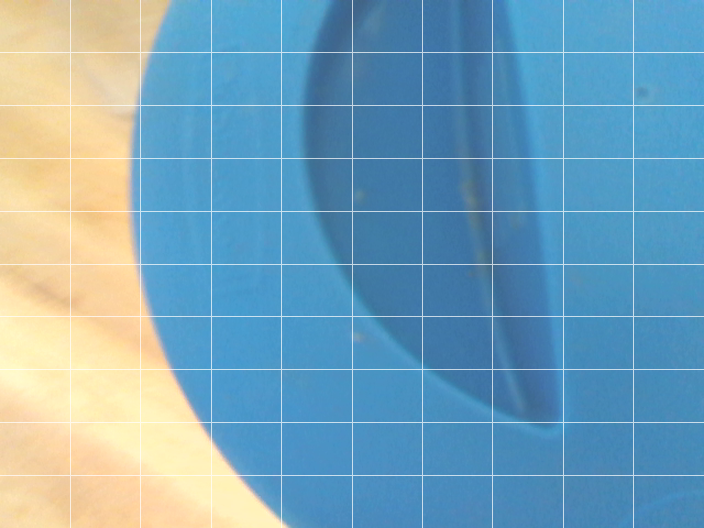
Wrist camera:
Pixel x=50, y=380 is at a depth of 39.9 centimeters.
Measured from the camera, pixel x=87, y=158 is 42.1 centimeters away.
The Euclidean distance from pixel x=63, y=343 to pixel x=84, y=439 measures 5.8 centimeters.
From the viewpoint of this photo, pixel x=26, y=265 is 40.8 centimeters away.
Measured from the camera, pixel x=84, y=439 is 39.6 centimeters away.
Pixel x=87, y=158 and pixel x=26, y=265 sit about 7.5 centimeters from each other.
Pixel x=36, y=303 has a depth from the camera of 40.5 centimeters.
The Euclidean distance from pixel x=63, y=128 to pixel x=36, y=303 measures 11.1 centimeters.
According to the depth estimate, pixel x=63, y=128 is 42.4 centimeters from the camera.
